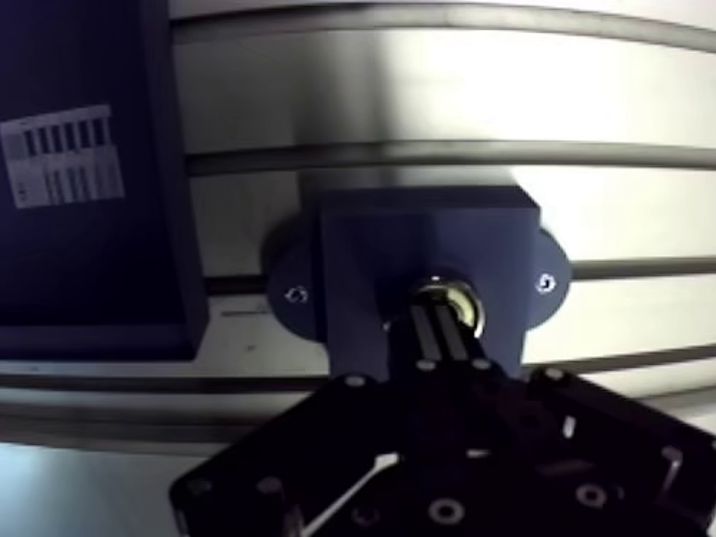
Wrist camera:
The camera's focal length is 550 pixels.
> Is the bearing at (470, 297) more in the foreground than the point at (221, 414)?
yes
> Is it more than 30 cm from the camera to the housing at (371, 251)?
no
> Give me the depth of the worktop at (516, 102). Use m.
0.185 m
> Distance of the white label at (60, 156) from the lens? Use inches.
7.1 in
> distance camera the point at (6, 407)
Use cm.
24.3 cm
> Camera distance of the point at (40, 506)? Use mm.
262 mm
